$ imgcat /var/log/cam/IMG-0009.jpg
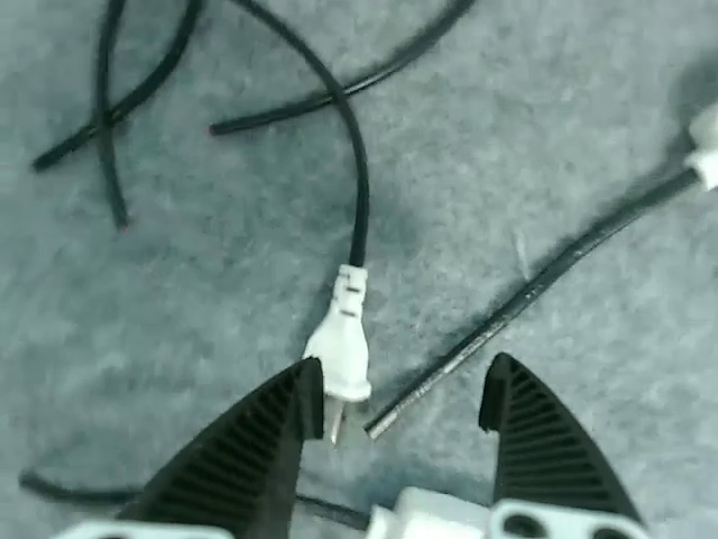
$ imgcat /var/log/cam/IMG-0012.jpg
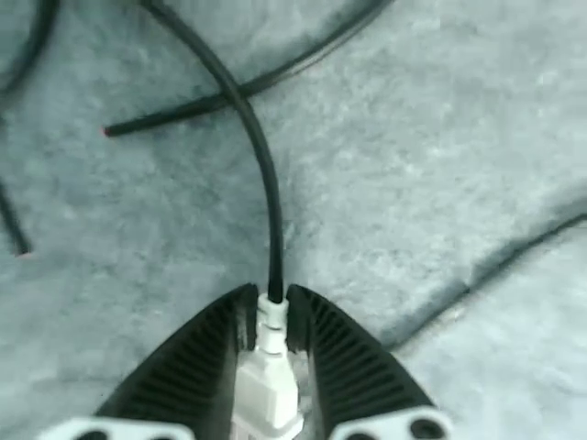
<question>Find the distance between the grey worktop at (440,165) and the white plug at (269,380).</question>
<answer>3.0 in.</answer>
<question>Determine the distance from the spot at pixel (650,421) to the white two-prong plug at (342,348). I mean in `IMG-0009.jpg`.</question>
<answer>4.0 in.</answer>
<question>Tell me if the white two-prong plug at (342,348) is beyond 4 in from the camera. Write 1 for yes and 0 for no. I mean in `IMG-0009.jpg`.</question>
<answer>1</answer>
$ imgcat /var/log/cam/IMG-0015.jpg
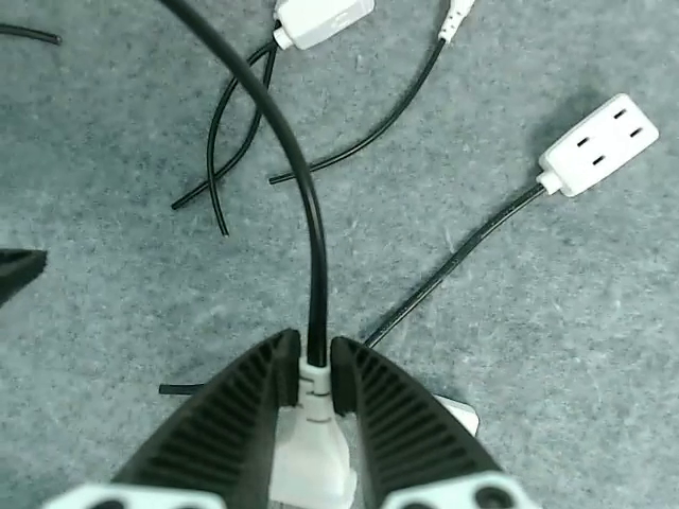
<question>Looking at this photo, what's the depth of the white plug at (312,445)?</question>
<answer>5.0 in.</answer>
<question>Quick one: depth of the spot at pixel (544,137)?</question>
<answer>10.1 in.</answer>
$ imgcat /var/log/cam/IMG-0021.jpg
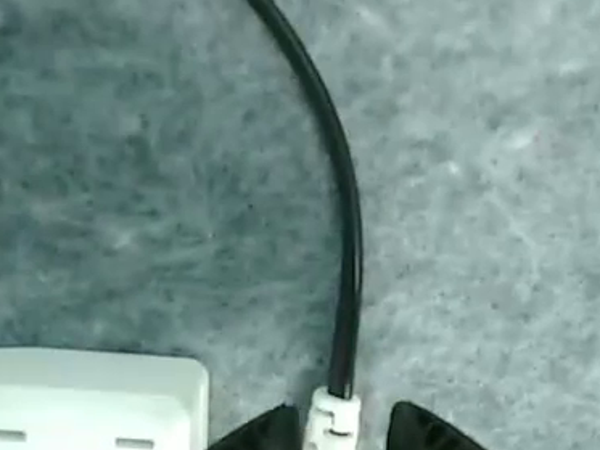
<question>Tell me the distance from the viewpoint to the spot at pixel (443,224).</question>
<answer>5.1 in.</answer>
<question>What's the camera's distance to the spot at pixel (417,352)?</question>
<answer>5.4 in.</answer>
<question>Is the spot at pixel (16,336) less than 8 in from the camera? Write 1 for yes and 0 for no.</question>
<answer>1</answer>
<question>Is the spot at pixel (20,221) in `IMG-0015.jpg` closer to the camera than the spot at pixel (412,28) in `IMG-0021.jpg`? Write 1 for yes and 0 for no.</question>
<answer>0</answer>
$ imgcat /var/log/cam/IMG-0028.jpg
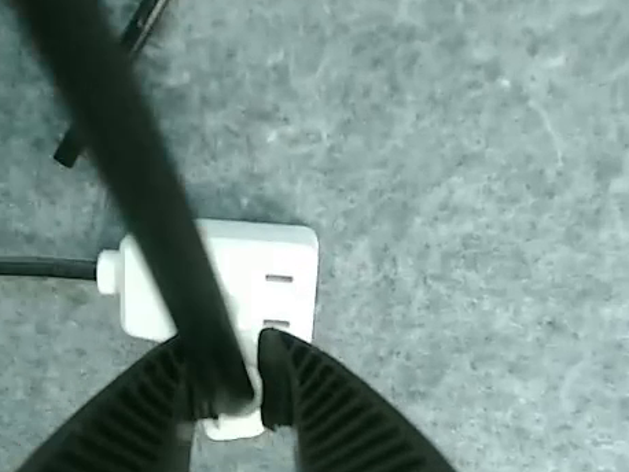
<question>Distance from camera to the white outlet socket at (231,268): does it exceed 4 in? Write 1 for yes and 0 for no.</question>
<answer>1</answer>
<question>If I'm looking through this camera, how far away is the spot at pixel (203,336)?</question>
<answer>4.7 in.</answer>
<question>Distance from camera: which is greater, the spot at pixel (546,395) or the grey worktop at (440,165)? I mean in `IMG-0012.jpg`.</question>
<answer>The spot at pixel (546,395).</answer>
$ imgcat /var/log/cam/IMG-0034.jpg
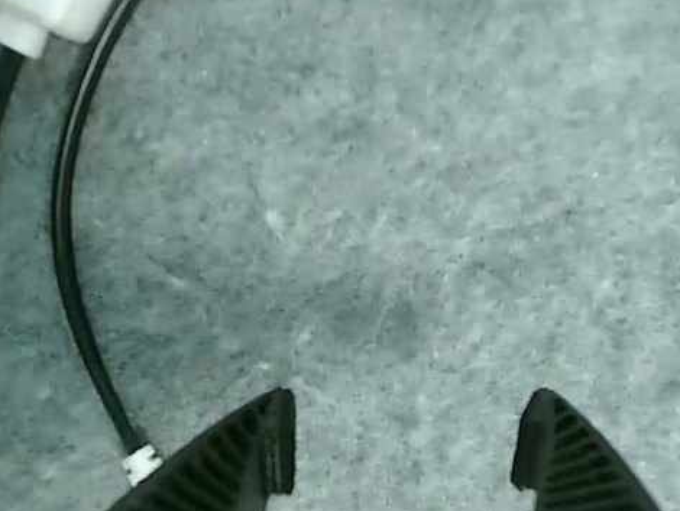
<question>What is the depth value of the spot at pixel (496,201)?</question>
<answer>5.9 in.</answer>
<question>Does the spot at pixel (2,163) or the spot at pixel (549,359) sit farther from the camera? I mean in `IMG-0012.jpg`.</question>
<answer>The spot at pixel (549,359).</answer>
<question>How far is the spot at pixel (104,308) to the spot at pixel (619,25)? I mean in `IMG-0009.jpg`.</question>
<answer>7.2 in.</answer>
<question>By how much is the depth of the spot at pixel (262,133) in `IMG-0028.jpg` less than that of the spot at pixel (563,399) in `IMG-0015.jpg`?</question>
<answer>3.7 in.</answer>
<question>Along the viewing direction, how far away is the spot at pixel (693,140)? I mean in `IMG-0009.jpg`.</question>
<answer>6.0 in.</answer>
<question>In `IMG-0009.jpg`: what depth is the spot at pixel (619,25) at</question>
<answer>6.1 in.</answer>
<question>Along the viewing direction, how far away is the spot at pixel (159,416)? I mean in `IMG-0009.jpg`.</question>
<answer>6.6 in.</answer>
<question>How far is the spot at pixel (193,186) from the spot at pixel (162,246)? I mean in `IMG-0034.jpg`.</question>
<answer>0.6 in.</answer>
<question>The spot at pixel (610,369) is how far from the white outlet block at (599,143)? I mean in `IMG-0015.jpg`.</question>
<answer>4.5 in.</answer>
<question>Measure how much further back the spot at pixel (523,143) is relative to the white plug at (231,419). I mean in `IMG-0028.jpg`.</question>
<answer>1.3 in.</answer>
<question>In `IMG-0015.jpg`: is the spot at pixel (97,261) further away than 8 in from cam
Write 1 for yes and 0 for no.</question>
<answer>1</answer>
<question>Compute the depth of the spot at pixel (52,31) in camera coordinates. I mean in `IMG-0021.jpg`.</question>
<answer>5.0 in.</answer>
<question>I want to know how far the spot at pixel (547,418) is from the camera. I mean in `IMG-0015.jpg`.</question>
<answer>9.9 in.</answer>
